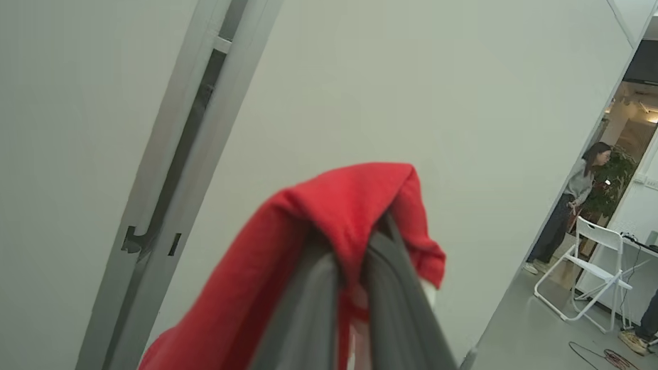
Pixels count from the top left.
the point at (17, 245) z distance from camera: 0.397 m
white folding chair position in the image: (589, 272)
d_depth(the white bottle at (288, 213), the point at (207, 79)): can't see any white bottle
